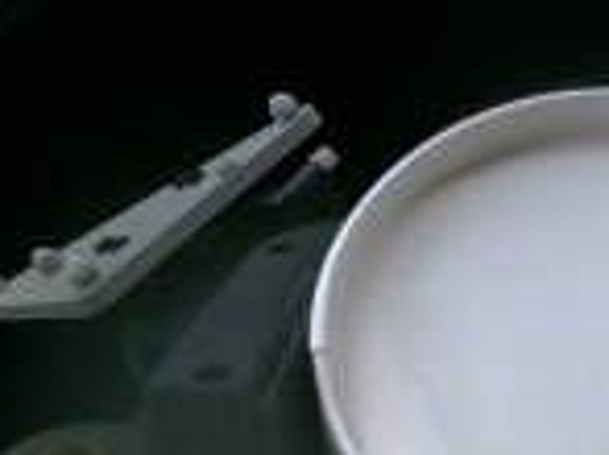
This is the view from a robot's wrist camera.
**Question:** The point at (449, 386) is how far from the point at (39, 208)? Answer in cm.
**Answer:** 112.1 cm

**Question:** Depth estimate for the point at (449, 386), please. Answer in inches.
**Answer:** 3.0 in

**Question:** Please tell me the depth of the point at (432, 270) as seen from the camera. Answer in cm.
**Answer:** 8.6 cm

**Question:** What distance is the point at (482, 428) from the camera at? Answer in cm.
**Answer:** 7.4 cm

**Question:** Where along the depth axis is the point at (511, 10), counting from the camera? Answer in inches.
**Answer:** 40.9 in

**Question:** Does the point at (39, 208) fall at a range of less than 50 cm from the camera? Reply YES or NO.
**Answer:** NO

